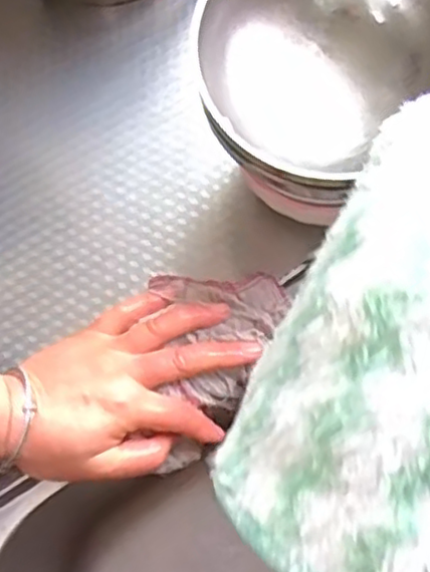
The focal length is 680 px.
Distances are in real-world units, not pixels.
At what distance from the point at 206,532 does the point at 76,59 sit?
1.353 ft

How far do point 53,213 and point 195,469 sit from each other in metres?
0.252

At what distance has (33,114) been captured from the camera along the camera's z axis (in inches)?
20.87

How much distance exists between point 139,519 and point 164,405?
21.1 cm

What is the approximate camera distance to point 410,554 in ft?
0.386

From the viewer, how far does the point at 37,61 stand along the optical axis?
543mm

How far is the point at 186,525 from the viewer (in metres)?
0.599

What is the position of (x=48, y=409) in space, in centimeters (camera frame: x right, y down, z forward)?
(-9.8, 7.4, 41.1)

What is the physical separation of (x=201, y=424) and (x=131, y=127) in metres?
0.228

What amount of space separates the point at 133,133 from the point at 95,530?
330mm

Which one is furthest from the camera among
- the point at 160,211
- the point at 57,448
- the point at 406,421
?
the point at 160,211

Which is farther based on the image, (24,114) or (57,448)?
(24,114)

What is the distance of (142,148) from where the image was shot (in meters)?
0.506

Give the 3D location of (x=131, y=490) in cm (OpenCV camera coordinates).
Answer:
(-7.1, 17.4, 58.4)

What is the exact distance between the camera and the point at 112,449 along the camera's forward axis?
1.369 ft

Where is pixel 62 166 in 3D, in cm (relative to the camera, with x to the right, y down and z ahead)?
(-11.3, -8.9, 51.1)

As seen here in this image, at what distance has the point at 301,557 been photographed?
120 mm

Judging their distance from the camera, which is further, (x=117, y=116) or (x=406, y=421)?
(x=117, y=116)

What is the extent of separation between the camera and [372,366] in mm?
116

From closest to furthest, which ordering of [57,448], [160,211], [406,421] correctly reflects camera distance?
[406,421] → [57,448] → [160,211]

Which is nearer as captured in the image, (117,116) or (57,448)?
(57,448)

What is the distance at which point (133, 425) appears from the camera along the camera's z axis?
0.415 m
